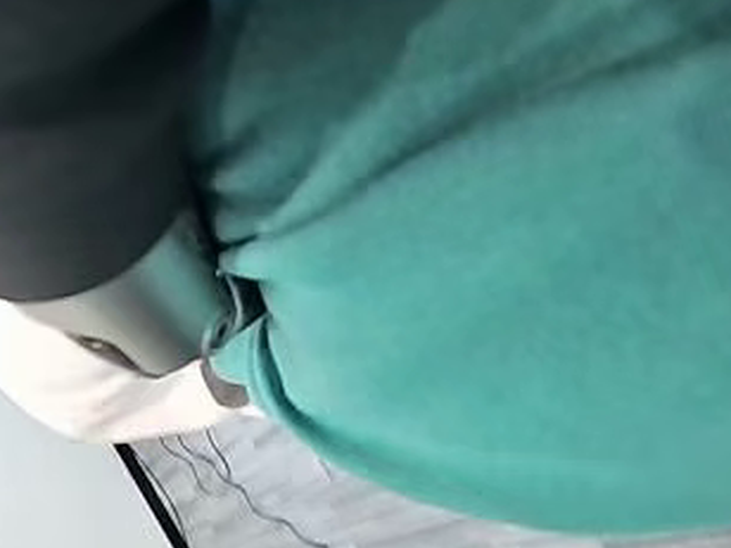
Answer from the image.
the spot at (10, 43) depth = 0.067m
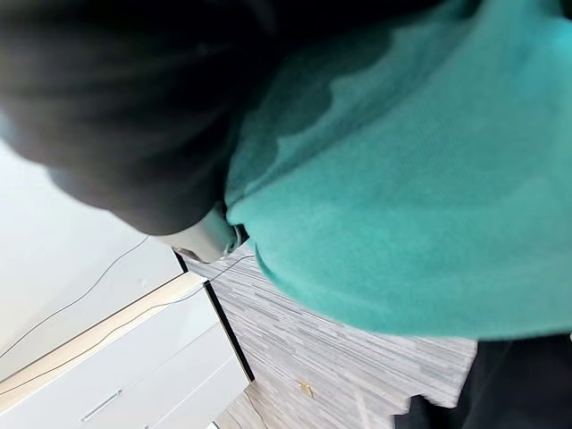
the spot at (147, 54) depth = 0.061m
